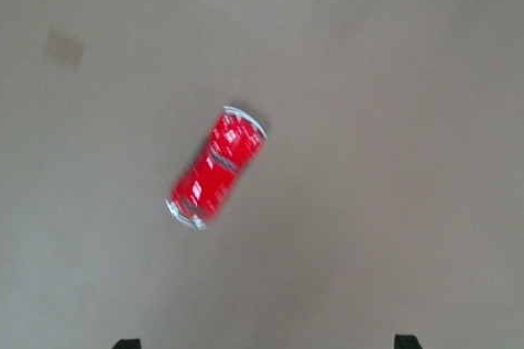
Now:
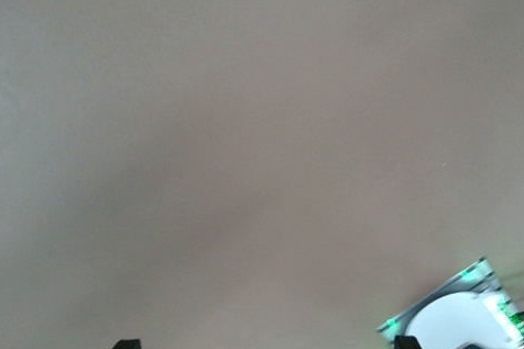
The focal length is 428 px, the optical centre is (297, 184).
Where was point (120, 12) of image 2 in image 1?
[133, 164]
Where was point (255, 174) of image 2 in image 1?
[320, 267]
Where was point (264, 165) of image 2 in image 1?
[326, 256]
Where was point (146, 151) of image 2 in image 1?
[204, 282]
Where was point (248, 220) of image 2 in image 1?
[330, 315]
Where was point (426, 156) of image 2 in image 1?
[504, 184]
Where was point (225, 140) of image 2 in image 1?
[276, 245]
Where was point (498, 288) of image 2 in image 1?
out of view
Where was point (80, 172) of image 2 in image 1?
[150, 322]
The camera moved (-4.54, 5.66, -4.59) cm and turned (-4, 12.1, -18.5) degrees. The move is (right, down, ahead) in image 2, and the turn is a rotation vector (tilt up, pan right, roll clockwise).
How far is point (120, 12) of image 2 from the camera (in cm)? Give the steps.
In image 1: (133, 164)
Lens distortion: small
With the camera's turn undone = (133, 164) rotated by (4, -12.1, 18.5) degrees = (40, 57)
Shift in x = 40 − 120 = -80 px
Pixels from centre = 40 − 297 = -257 px
Depth = (focal length × move right − pixels from centre × move ahead) ÷ shift = (428 × (-4.54) − (-257) × (-4.59)) ÷ (-80) = (-1943.12 − 1179.63) ÷ (-80) = -3122.75 ÷ (-80) = 39.0 cm
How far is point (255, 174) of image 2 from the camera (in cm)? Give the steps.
In image 1: (320, 267)
Lens distortion: small
With the camera's turn undone = (320, 267) rotated by (4, -12.1, 18.5) degrees = (208, 226)
Shift in y = 226 − 174 = 52 px
Pixels from centre = 226 − 184 = 42 px
Depth = (focal length × move down − pixels from centre × move ahead) ÷ shift = (428 × 5.66 − 42 × (-4.59)) ÷ 52 = (2422.48 − (-192.78)) ÷ 52 = 2615.26 ÷ 52 = 50.3 cm
